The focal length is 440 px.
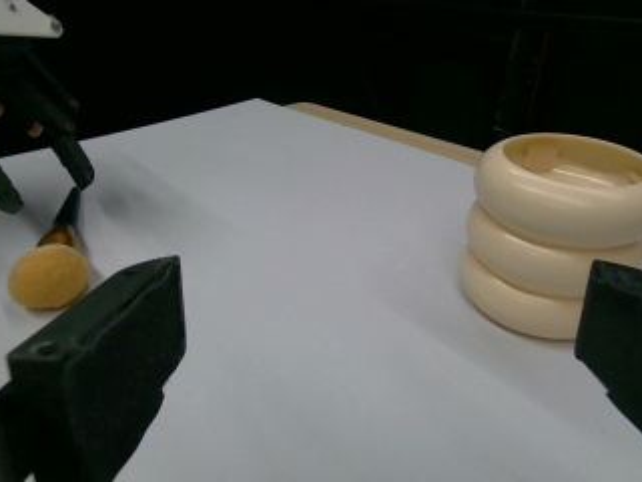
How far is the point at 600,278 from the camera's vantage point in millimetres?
81

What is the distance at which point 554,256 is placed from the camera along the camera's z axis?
0.222 metres

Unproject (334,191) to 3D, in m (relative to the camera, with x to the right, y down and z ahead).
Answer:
(0.013, -0.049, 0.431)

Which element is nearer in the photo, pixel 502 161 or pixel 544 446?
pixel 544 446

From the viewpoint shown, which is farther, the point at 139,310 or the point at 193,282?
the point at 193,282

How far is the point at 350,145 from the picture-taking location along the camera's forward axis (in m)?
0.535

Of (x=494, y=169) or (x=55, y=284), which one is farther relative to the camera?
(x=55, y=284)

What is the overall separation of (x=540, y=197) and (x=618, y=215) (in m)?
0.037

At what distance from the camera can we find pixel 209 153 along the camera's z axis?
0.526 m

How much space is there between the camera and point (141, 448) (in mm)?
205

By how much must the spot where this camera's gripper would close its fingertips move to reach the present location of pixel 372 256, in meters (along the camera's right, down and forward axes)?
(0.027, 0.005, 0.222)

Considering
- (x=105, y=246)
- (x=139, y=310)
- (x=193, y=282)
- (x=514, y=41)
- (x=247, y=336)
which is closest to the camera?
(x=139, y=310)

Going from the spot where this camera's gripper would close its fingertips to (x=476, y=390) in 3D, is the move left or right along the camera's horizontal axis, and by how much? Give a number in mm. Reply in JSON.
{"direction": "right", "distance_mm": 69}

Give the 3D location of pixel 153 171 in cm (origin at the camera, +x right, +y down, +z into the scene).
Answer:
(-18.3, -7.6, 48.5)

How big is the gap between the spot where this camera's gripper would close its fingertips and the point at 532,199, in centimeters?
14.3

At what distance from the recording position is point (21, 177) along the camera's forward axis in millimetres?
479

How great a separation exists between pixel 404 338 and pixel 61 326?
8.64 inches

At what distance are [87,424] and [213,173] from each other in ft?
1.420

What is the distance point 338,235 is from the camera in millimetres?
361

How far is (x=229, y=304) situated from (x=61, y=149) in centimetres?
19.3

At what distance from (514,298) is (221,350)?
172 mm

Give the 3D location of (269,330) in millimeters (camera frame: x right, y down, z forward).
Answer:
(-31, 55, 270)

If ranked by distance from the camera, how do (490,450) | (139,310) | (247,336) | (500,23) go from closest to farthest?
(139,310) < (490,450) < (247,336) < (500,23)

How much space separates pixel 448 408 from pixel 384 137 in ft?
1.314

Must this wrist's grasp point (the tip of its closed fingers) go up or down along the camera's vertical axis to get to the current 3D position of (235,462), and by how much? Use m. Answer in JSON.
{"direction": "down", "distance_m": 0.094}

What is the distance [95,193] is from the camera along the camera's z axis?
0.442 metres

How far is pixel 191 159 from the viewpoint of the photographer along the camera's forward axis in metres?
0.511
